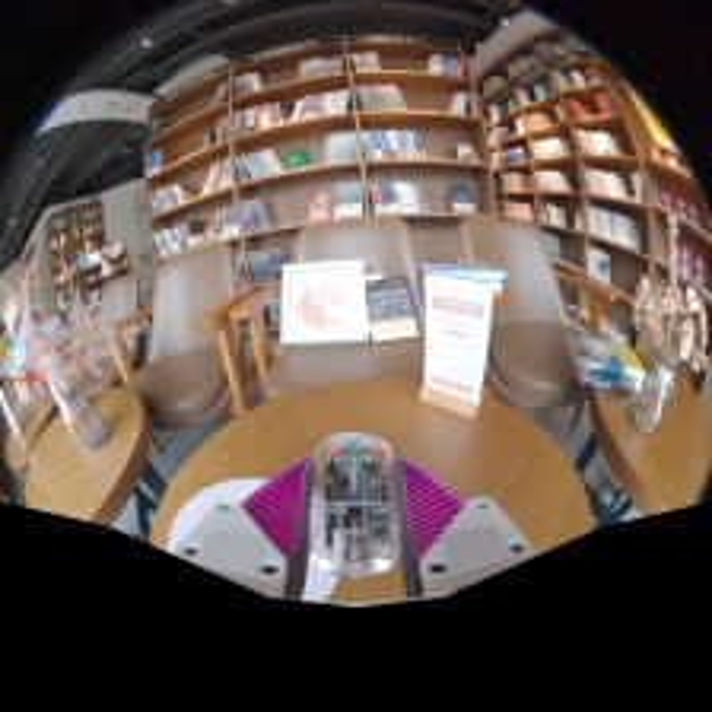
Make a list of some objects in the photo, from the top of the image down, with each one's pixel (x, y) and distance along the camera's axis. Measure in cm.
- green book: [294, 160]; 161.9 cm
- brown leather chair: [383, 243]; 98.5 cm
- white framed picture: [322, 303]; 96.9 cm
- dark blue book: [389, 303]; 93.6 cm
- white sign with wooden base: [459, 313]; 38.6 cm
- brown leather chair: [532, 363]; 71.2 cm
- brown leather chair: [182, 383]; 80.5 cm

